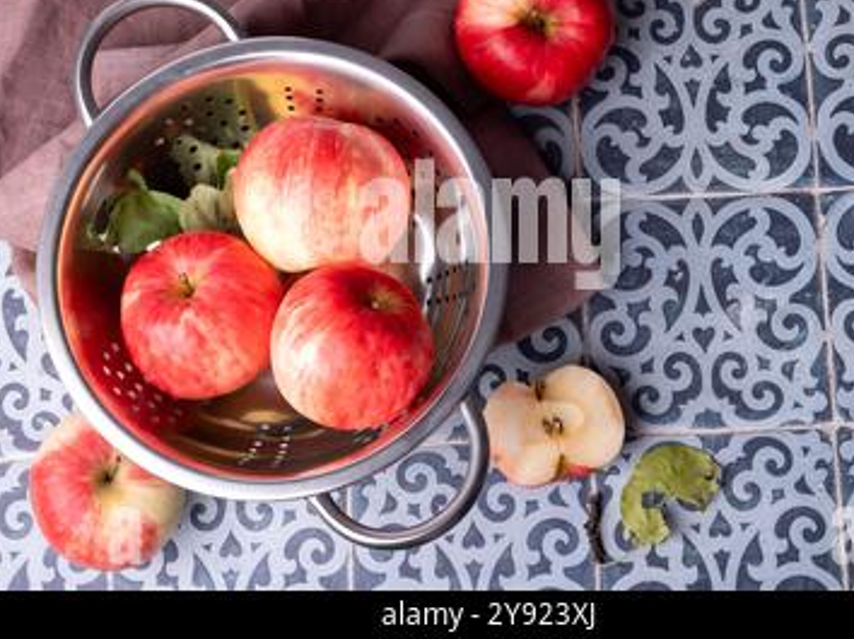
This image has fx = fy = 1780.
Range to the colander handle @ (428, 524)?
74.4 centimeters

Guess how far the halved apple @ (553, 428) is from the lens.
83.4 centimeters

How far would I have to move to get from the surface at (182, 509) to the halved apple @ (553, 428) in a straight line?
18.0 centimeters

